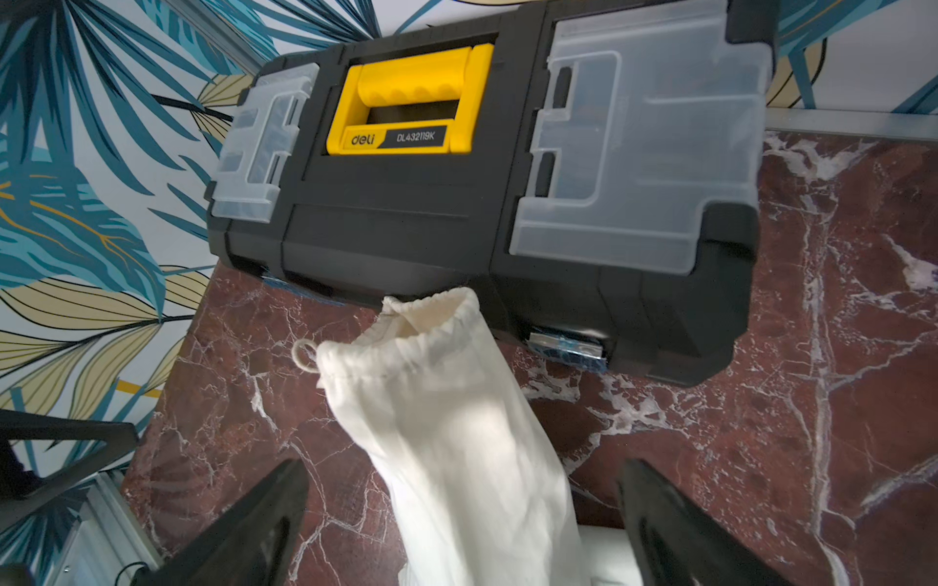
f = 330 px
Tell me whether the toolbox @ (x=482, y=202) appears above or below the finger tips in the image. The toolbox @ (x=482, y=202) appears above the finger tips in the image.
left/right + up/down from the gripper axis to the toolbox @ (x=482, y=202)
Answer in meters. Go 0.010 meters to the right and 0.046 meters up.
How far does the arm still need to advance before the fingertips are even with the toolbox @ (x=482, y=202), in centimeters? 12.0 centimeters more.
